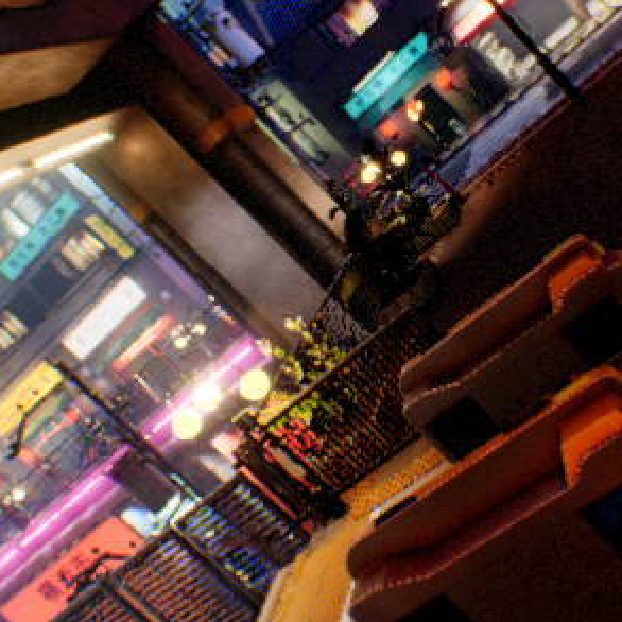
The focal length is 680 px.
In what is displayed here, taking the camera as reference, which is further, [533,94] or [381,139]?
[381,139]

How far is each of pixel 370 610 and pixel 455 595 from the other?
0.49 m

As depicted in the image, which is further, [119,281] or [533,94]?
[119,281]

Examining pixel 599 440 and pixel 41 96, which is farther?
pixel 41 96

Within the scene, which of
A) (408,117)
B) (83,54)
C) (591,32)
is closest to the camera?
(83,54)

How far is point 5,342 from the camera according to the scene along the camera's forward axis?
124 ft

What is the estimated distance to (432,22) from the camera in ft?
77.3

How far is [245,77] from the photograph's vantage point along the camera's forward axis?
18012 mm

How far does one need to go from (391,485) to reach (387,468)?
1.39ft

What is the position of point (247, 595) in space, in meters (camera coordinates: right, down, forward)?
(-0.64, 3.20, 8.92)

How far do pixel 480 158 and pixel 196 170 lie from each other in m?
9.45

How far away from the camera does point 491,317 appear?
5.13 metres

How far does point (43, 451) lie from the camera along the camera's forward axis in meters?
40.3

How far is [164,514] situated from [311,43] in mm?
16284

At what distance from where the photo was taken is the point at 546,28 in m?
27.8

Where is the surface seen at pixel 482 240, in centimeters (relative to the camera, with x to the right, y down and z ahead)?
(295, -122, 1130)

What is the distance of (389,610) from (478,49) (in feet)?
81.5

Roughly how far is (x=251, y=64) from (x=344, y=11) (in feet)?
30.7

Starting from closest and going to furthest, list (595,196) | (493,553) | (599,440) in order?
(599,440) → (493,553) → (595,196)

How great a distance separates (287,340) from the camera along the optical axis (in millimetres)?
15807

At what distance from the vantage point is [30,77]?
10632 millimetres

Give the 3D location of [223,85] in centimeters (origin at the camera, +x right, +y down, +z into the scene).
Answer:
(-186, -493, 1457)

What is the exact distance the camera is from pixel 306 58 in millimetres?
24706
